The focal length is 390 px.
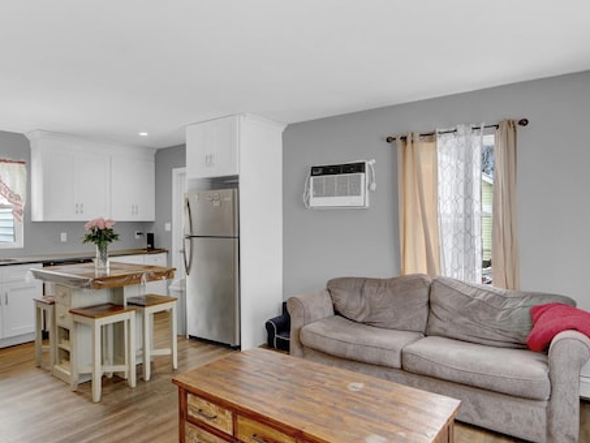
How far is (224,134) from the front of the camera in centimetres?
422

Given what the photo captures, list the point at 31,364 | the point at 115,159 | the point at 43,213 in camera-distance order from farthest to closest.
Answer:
the point at 115,159 → the point at 43,213 → the point at 31,364

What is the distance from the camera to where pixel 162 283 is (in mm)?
5589

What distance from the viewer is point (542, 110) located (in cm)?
332

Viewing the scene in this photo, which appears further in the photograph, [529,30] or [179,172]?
[179,172]

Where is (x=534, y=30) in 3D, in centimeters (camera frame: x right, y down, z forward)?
(141, -113, 247)

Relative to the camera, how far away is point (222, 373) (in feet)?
7.34

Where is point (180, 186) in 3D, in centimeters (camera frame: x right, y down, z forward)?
(-169, -51, 564)

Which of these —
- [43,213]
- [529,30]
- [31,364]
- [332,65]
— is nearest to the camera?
[529,30]

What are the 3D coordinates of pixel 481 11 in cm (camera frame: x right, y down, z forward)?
(99, -113, 222)

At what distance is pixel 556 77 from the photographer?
10.7ft

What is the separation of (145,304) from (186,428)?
1459 mm

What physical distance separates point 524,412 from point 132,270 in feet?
9.90

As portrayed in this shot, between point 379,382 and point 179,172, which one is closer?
point 379,382

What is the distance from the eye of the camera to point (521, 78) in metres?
3.31

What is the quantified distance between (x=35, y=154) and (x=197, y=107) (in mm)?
2409

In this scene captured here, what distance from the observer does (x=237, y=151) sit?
4.12 metres

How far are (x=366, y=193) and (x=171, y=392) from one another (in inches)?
101

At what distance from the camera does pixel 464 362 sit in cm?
268

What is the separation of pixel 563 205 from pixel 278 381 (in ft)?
8.60

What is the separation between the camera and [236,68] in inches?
114

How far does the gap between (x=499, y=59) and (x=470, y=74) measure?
0.30 metres

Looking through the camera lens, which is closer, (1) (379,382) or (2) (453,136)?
(1) (379,382)
